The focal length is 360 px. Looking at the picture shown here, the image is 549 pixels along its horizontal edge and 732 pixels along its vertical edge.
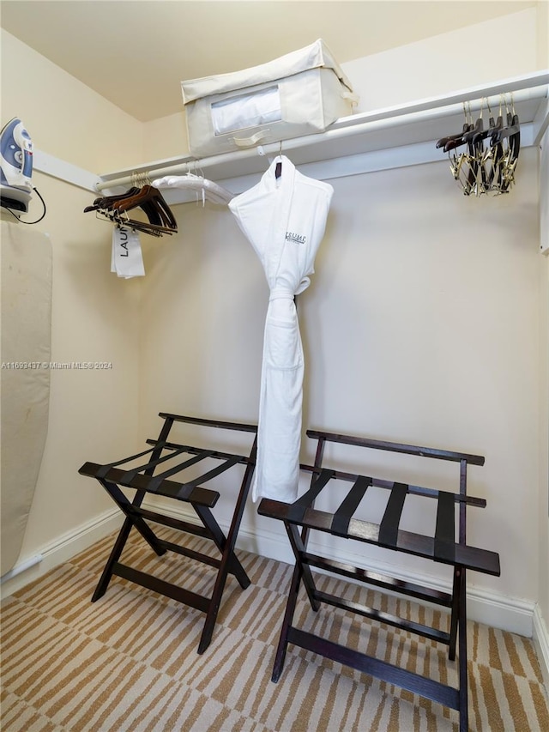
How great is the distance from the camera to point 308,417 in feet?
6.02

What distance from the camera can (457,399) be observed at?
61.1 inches

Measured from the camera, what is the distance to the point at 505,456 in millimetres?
1484

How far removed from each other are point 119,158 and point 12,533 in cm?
207

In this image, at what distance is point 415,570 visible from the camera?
164cm

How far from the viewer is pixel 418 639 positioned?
145 centimetres

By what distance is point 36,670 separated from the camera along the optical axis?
1.30 meters

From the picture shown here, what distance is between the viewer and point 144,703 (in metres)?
1.19

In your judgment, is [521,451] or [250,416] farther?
[250,416]

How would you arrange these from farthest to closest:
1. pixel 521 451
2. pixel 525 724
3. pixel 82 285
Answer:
1. pixel 82 285
2. pixel 521 451
3. pixel 525 724

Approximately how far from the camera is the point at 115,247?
71.9 inches

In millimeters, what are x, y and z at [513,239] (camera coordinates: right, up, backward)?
(969, 511, -1445)

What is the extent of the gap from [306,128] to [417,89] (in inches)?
25.0

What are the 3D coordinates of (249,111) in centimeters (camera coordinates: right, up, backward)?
(-10, 101, -142)

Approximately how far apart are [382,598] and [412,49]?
2.52 m

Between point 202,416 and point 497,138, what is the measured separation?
1832mm

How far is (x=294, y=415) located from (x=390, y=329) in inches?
24.7

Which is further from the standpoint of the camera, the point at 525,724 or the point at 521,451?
the point at 521,451

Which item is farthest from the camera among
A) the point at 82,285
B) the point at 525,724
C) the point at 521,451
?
the point at 82,285

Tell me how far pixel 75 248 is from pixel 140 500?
1.36 meters

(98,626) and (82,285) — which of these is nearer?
(98,626)

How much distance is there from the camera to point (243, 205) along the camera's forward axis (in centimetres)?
145

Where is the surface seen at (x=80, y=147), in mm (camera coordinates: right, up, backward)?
(-1030, 1160, -1890)
